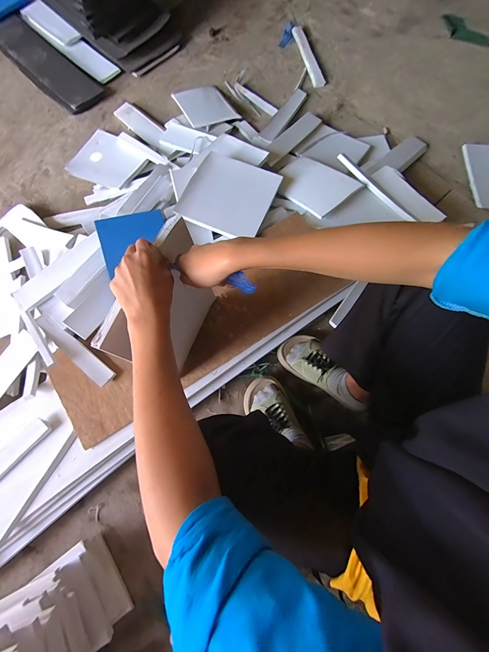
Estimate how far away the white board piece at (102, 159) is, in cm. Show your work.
Endpoints: (121, 138), (84, 180)
Actual span ~ 16.8 cm
Span in pixels = sqrt((121 - 84)**2 + (180 - 138)**2) = 56 px
Focal length ~ 280 px
Depth = focal length * actual span / span in pixels = 280 * 16.8 / 56 = 84.0 cm
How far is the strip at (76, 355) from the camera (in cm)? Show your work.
Endpoints: (39, 316), (109, 382)
Actual span ~ 21.0 cm
Span in pixels = sqrt((109 - 39)**2 + (382 - 316)**2) = 96 px
Depth = focal length * actual span / span in pixels = 280 * 21.0 / 96 = 61.2 cm
